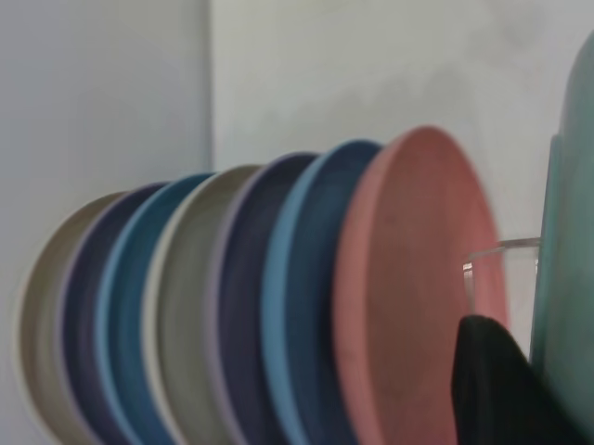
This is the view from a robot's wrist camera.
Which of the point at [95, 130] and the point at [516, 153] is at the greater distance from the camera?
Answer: the point at [95, 130]
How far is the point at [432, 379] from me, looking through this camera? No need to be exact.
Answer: ~308 mm
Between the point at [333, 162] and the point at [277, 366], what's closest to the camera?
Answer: the point at [277, 366]
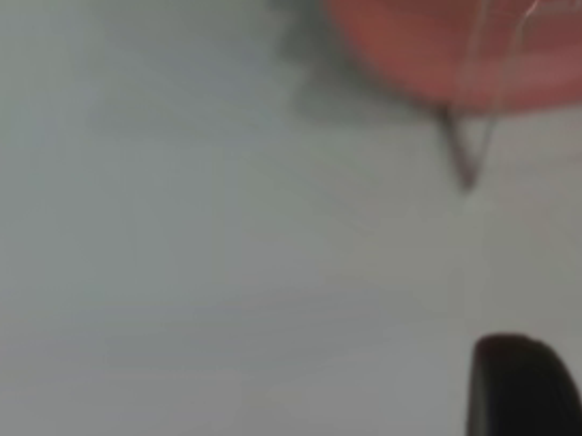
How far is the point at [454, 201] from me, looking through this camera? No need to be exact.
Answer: ~571 mm
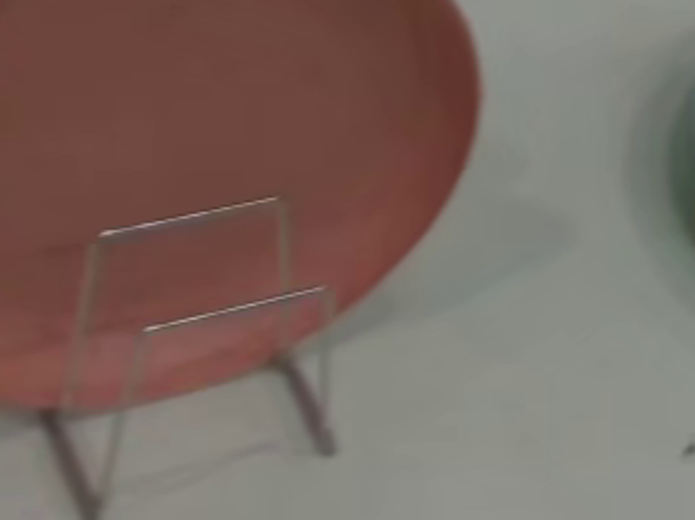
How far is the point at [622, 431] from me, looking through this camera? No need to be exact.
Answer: ~516 mm
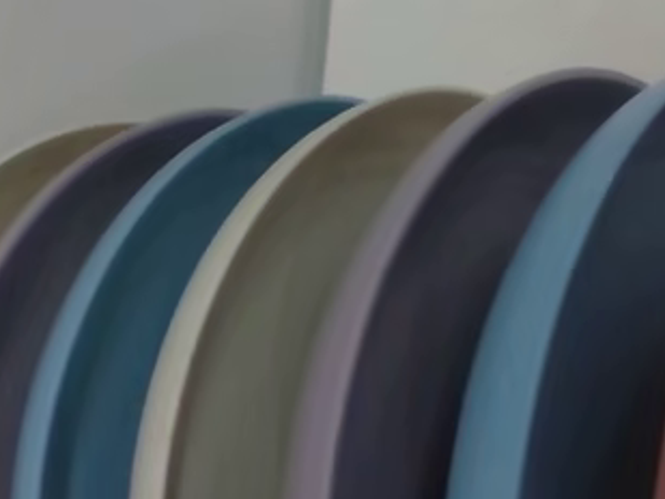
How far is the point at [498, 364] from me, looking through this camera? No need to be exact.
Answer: ~230 mm
